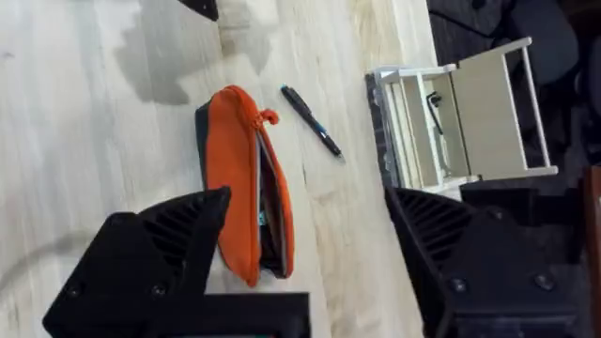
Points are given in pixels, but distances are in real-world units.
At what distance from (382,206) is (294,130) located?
0.189 m

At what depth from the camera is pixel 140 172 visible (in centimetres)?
39.3

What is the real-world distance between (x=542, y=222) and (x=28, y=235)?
1.505 metres

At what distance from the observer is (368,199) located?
0.537 metres

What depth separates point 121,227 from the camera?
0.136 metres

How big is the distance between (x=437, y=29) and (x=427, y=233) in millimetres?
2007

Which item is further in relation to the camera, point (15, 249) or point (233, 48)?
point (233, 48)

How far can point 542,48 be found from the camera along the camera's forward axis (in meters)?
1.636

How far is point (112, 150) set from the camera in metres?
0.382

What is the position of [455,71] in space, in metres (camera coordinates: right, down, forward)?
(0.231, -0.141, 0.525)

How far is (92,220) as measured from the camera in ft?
1.206

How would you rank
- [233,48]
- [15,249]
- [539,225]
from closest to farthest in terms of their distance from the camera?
1. [15,249]
2. [233,48]
3. [539,225]

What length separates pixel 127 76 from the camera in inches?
15.58

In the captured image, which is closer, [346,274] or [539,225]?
[346,274]

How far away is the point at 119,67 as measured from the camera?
0.394 meters

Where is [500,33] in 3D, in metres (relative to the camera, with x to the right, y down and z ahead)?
(1.039, -0.696, 1.827)

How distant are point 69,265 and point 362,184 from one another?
384 mm

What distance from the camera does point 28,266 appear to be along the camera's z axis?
0.340 meters

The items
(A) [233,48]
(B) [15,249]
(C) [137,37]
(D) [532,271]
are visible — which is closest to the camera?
(D) [532,271]

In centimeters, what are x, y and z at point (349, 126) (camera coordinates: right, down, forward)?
(7.0, -5.9, 53.3)

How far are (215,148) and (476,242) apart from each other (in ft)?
1.023

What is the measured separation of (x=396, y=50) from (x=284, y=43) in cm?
21.4

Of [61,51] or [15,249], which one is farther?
[61,51]
